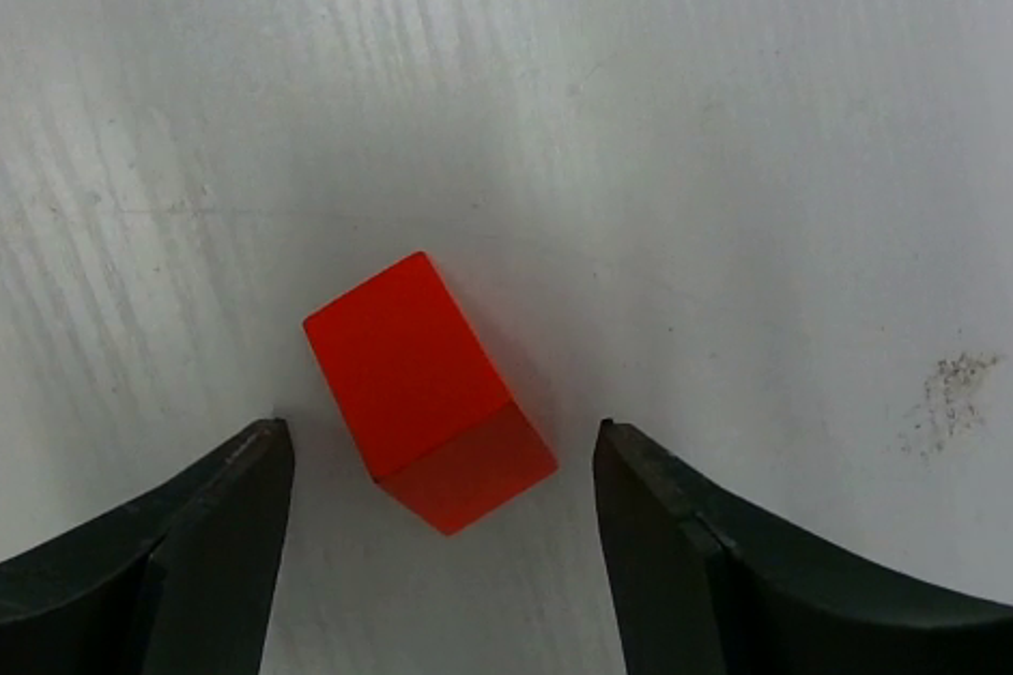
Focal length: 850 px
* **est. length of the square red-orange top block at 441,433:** 0.05 metres
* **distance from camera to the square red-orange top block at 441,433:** 0.13 metres
